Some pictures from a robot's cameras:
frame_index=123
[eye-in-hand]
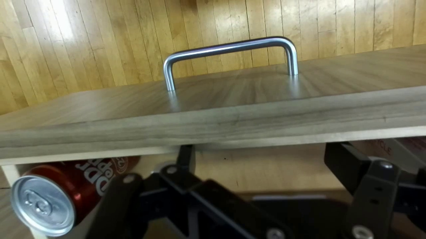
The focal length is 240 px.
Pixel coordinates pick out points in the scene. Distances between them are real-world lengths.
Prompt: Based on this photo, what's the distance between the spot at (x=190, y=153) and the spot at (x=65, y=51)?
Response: Around 1.110 m.

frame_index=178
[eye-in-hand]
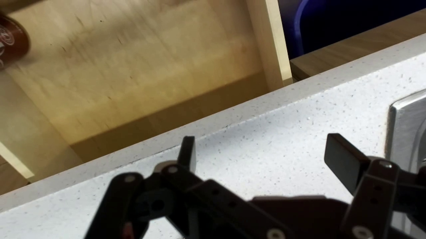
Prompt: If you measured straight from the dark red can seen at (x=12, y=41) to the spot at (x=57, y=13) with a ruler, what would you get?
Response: My estimate is 0.062 m.

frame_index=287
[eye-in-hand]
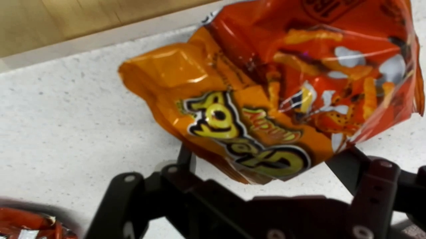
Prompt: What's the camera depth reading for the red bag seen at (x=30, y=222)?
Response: The camera is 0.220 m from the red bag seen at (x=30, y=222).

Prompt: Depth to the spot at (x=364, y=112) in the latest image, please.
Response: Somewhere near 0.096 m.

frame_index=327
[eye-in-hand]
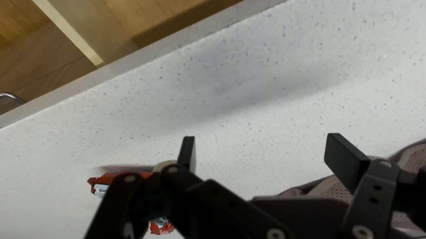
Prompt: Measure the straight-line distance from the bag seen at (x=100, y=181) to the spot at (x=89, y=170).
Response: My estimate is 0.044 m.

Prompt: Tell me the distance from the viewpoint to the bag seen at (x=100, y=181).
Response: Depth: 0.289 m.

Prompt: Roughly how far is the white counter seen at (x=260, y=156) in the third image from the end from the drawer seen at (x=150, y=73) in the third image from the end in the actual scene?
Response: Straight line: 0.205 m.

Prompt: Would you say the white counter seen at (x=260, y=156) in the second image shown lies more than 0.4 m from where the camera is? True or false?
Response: False

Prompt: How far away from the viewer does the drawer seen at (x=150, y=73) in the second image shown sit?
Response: Roughly 0.363 m.

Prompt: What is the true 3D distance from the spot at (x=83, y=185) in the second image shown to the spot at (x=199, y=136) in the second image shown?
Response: 0.134 m or so.

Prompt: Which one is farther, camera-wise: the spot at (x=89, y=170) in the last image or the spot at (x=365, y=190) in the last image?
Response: The spot at (x=89, y=170) in the last image is the farther one.

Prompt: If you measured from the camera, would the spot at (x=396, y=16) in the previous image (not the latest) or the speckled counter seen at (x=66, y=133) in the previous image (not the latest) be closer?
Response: I'd say the spot at (x=396, y=16) in the previous image (not the latest).

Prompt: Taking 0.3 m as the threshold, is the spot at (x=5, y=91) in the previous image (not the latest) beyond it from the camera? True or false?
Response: False

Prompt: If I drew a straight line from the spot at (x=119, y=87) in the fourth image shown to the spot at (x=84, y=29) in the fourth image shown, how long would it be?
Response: Approximately 0.096 m.

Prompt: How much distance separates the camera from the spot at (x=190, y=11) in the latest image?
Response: 0.327 m.

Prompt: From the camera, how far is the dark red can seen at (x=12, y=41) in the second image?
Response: That's 0.285 m.

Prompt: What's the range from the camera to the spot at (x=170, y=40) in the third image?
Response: The spot at (x=170, y=40) in the third image sits about 0.128 m away.

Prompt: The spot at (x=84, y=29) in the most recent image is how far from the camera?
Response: I'd say 0.265 m.

